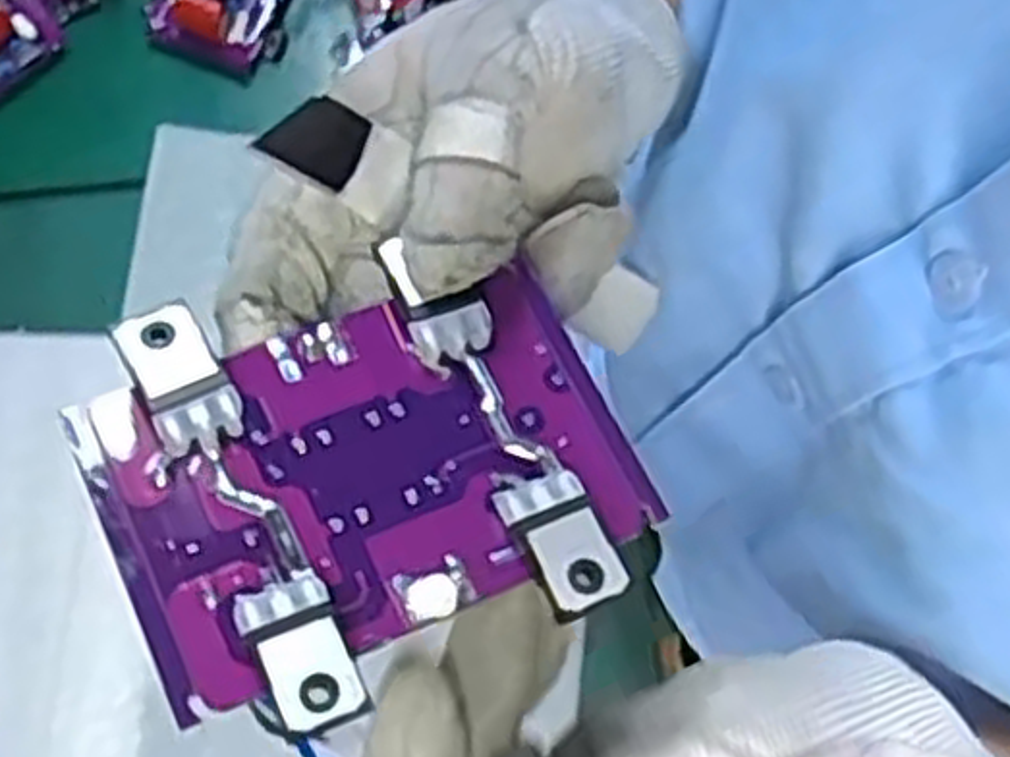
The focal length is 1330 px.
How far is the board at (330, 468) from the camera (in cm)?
24.7
